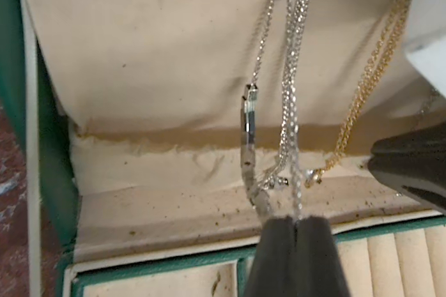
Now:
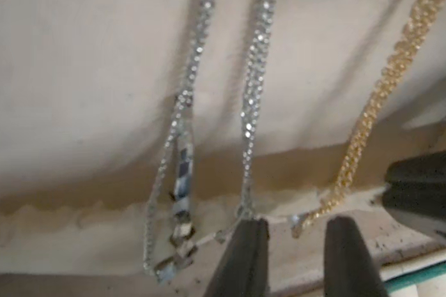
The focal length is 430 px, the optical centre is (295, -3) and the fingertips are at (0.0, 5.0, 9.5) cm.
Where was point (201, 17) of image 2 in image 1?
[262, 30]
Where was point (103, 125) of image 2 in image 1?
[195, 91]
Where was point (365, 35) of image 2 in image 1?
[355, 47]
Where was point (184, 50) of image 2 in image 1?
[251, 47]
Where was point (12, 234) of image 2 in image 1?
[140, 151]
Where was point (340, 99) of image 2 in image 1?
[340, 91]
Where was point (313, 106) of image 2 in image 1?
[323, 93]
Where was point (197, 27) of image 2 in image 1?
[260, 35]
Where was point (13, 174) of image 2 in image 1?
[140, 117]
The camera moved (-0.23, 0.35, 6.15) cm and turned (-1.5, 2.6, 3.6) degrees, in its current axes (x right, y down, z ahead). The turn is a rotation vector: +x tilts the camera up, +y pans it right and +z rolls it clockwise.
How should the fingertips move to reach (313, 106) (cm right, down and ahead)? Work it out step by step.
Match in image 1: (323, 93)
Lens distortion: small, but non-square pixels can throw off triangulation
Depth by eye ≈ 10.8 cm
Right of the camera = (x − centre x) × depth ÷ focal length = (313 − 295) × 10.8 ÷ 430 = 0.5 cm
Down from the camera = (y − centre y) × depth ÷ focal length = (106 − (-3)) × 10.8 ÷ 430 = 2.7 cm
From the fingertips = (right, down, depth) − fingertips = (0.5, 2.7, 10.8) − (0.0, 5.0, 9.5) = (0.5, -2.3, 1.3) cm
Between the fingers? no
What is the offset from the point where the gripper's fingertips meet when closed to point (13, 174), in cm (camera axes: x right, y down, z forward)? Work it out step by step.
Match in image 1: (140, 117)
Lens distortion: small
Corrected for the turn = (140, 117) rotated by (1.5, -2.6, -3.6) degrees = (126, 117)
Parallax in x = 126 − 13 = 113 px
Pixels from centre = 126 − 295 = -169 px
Depth = (focal length × move right − pixels from centre × move ahead) ÷ parallax = (430 × (-0.23) − (-169) × 6.15) ÷ 113 = (-98.9 − (-1039.35)) ÷ 113 = 940.45 ÷ 113 = 8.3 cm
Right of the camera ≈ -5.5 cm
Down from the camera ≈ 3.2 cm
From the fingertips = (right, down, depth) − fingertips = (-5.5, 3.2, 8.3) − (0.0, 5.0, 9.5) = (-5.5, -1.8, -1.2) cm
Between the fingers? no
